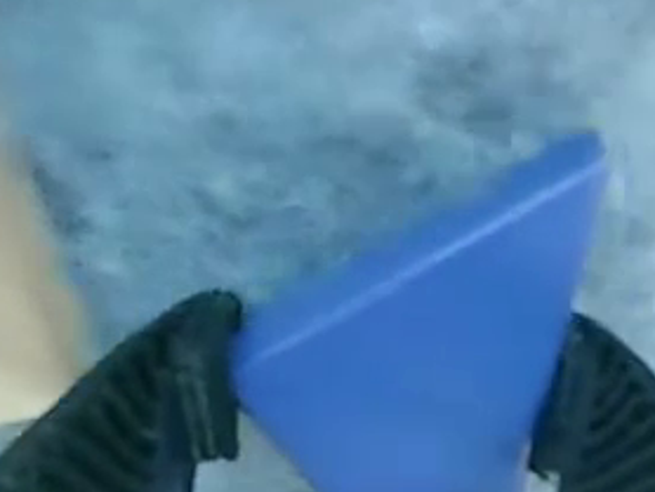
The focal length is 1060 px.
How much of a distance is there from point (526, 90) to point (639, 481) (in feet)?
0.133

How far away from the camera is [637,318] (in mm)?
125

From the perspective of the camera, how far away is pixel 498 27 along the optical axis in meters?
0.107

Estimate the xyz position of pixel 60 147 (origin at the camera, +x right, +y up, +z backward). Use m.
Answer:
(-0.029, 0.011, -0.119)

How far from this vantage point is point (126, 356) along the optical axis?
11.2 centimetres

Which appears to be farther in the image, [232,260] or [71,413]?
[232,260]

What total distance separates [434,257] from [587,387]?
2.1cm

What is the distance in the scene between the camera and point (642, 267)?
121mm

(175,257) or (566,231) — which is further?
(175,257)

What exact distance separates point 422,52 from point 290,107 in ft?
0.051

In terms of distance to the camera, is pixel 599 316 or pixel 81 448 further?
pixel 599 316

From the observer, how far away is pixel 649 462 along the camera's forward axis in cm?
9.8

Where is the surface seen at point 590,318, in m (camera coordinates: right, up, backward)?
(0.029, -0.008, -0.119)

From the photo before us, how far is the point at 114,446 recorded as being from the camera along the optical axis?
0.332ft

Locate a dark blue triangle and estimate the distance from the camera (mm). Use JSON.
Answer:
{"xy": [434, 368], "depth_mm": 113}

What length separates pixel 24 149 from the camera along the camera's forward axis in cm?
11.9

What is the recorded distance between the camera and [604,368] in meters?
0.111
